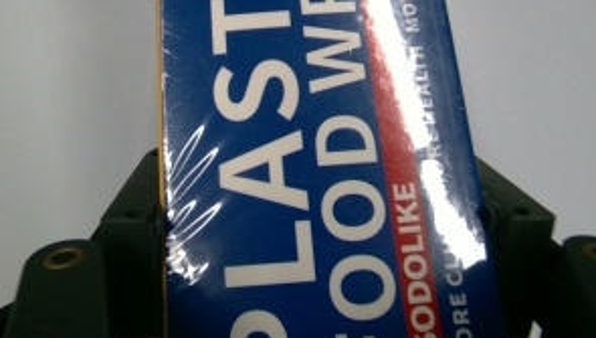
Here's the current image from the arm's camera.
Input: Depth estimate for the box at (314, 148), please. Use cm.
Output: 7.6 cm
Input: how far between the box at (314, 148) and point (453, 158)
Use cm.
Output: 2.4 cm
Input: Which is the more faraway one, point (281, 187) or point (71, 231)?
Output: Point (71, 231)
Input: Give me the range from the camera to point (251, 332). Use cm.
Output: 7.0 cm
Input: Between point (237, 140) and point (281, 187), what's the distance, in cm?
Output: 1.1 cm
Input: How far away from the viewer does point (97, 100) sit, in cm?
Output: 26.0 cm
